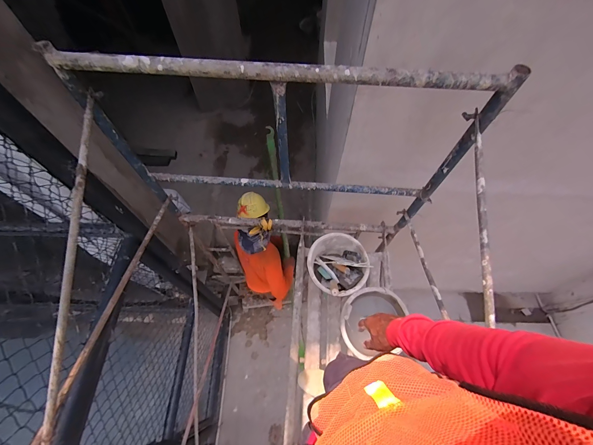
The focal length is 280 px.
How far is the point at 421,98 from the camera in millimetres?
944

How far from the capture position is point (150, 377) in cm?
156.6

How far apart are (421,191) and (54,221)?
5.322ft

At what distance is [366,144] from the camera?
1203 mm

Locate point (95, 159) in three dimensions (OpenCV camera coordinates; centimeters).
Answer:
(-116.4, -36.5, 160.2)

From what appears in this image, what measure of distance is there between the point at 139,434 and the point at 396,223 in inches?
69.77

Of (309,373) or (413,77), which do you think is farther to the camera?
(309,373)

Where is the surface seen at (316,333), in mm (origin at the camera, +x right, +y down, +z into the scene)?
(95, 518, 1284)

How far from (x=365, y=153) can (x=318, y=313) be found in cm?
78.1

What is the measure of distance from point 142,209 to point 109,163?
16.18 inches

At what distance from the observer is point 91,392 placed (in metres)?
1.073

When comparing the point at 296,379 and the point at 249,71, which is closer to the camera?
the point at 249,71

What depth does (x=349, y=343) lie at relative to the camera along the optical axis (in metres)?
1.082

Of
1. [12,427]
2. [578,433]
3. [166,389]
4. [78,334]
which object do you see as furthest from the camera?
[166,389]

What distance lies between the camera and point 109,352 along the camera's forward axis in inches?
46.63

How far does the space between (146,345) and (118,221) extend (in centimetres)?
77.8

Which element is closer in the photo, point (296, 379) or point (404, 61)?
point (404, 61)

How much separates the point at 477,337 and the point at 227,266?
2.566 metres

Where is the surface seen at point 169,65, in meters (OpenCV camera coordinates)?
(-0.330, -0.409, 0.719)

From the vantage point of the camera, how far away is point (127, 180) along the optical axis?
1832 mm

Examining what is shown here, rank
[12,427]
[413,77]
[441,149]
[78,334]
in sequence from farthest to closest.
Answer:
[441,149] → [78,334] → [12,427] → [413,77]

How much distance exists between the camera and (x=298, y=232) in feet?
5.201

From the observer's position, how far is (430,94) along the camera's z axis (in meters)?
0.925
